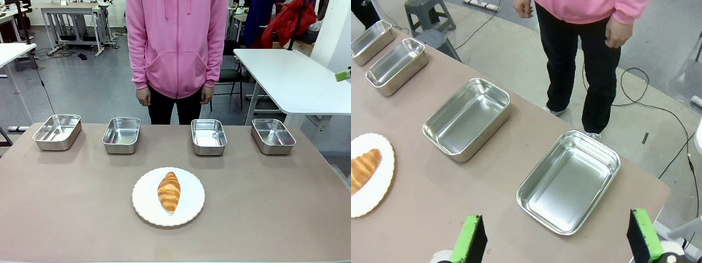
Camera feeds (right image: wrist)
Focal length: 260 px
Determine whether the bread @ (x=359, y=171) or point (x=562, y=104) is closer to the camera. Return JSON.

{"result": "bread @ (x=359, y=171)"}

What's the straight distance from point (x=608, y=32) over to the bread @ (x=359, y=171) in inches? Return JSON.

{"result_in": 33.1}

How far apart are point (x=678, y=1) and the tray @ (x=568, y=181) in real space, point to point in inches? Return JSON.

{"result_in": 116.4}

